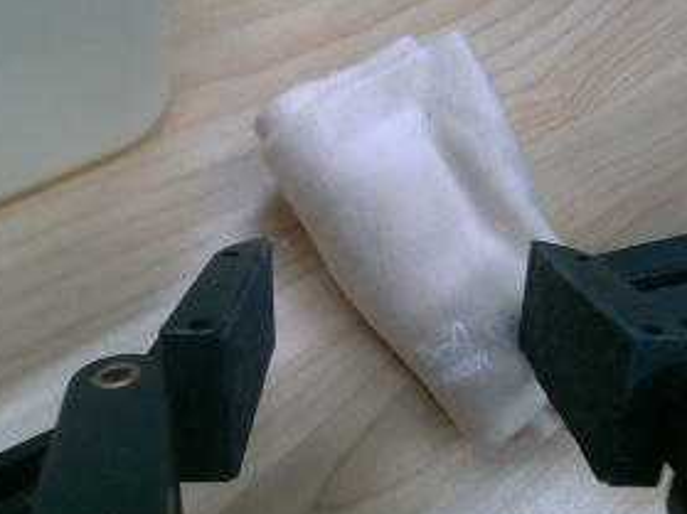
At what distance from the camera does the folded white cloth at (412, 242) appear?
approx. 4.5 inches

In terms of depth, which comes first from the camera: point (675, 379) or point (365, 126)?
point (675, 379)

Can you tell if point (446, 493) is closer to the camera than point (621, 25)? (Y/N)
Y

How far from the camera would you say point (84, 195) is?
approx. 5.2 inches

